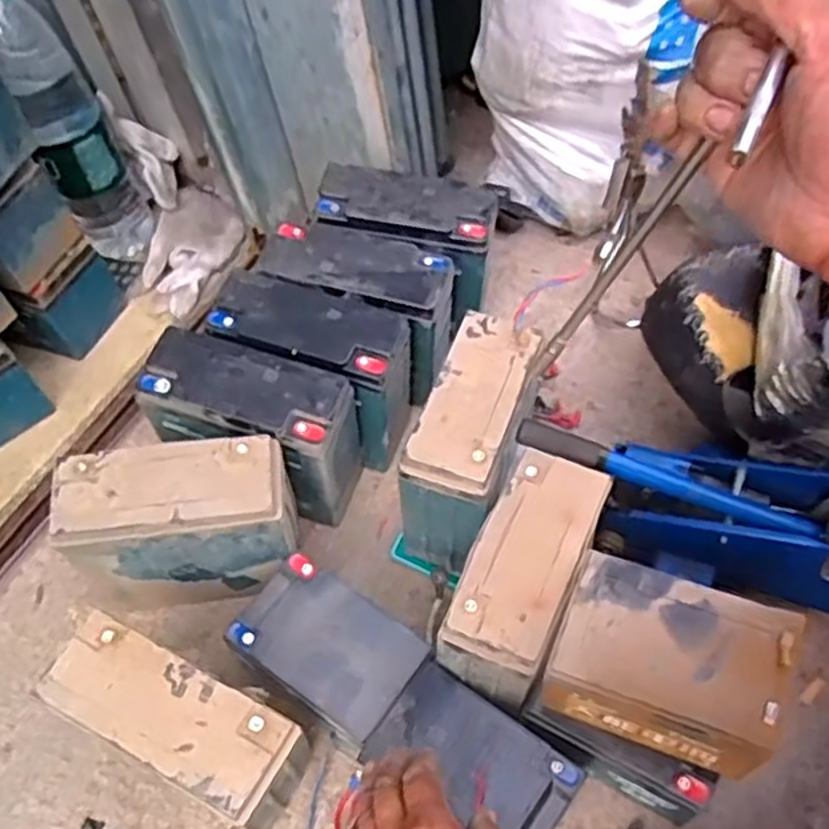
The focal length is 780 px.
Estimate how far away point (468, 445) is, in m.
0.66
